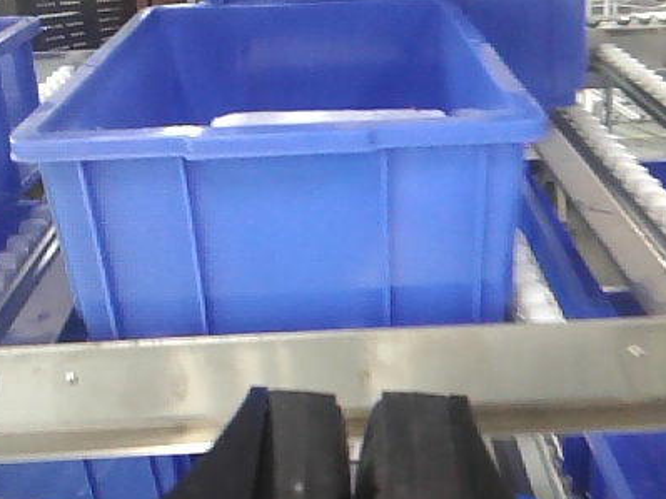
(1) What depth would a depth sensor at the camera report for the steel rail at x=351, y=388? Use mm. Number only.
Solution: 586
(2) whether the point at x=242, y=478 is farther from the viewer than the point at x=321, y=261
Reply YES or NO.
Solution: NO.
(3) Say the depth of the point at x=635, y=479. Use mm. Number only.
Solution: 1067
